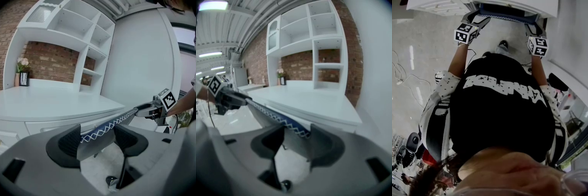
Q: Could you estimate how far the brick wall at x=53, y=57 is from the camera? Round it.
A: approximately 0.50m
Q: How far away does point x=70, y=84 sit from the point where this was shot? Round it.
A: approximately 0.69m
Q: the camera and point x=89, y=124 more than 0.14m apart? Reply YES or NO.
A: YES
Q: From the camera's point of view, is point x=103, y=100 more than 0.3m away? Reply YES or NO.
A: YES
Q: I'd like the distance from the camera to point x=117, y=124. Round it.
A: approximately 0.09m
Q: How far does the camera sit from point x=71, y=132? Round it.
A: approximately 0.06m
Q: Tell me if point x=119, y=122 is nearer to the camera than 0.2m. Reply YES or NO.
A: YES
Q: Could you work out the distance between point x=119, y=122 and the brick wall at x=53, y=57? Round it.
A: approximately 0.88m
